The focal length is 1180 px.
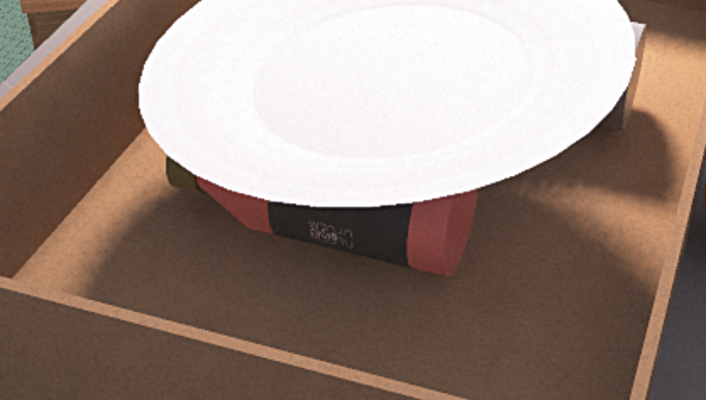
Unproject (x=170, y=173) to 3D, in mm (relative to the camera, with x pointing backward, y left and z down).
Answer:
(-503, 76, -11)

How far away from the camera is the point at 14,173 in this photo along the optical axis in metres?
0.48

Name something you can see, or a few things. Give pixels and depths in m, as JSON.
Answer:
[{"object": "plate", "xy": [386, 72], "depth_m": 0.500}]

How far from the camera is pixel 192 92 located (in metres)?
0.49

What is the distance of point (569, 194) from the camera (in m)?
0.53

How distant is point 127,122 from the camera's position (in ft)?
1.81

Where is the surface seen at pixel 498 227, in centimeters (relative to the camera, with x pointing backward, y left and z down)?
(-51.1, -6.3, 1.2)

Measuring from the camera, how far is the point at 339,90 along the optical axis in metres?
0.49

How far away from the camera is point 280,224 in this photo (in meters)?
0.48

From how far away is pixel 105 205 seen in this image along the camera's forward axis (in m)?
0.53

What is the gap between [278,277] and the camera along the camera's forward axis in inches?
19.30
